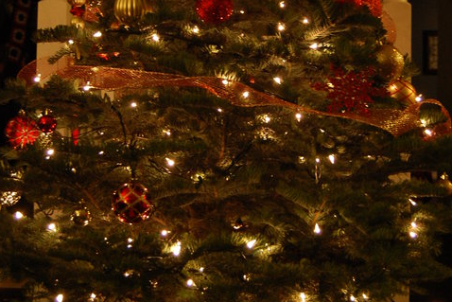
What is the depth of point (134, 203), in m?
1.820
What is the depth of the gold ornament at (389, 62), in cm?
212.1
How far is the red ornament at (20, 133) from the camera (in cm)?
212.0
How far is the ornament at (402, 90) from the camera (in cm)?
236.0
